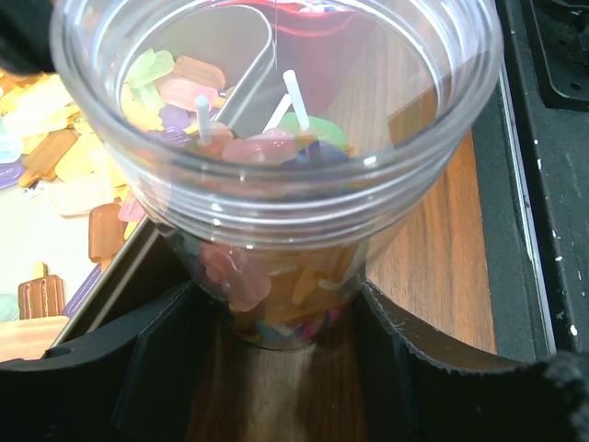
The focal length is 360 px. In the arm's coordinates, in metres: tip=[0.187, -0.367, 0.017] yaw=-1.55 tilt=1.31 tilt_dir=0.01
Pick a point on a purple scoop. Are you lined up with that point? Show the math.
Purple scoop: pixel (11, 170)
Spot straight below the gripper: (280, 288)
Offset right in the picture ≈ -0.126 m
Offset up in the picture ≈ 0.052 m
Picture right, in the arm's axes = (cos(yaw), sin(yaw)) = (cos(-1.55), sin(-1.55)) = (0.021, -1.000)
Picture up, in the arm's axes = (-sin(yaw), cos(yaw)) = (1.000, 0.021)
Move = offset right × picture right + offset up × picture up = -0.126 × (0.021, -1.000) + 0.052 × (1.000, 0.021) = (0.049, 0.127) m
Goal = tip + move = (0.187, -0.367) + (0.049, 0.127) = (0.236, -0.240) m
Distance to move = √(0.049² + 0.127²) = 0.136 m
Lined up (within 0.02 m)? 0.136 ≥ 0.02, so no
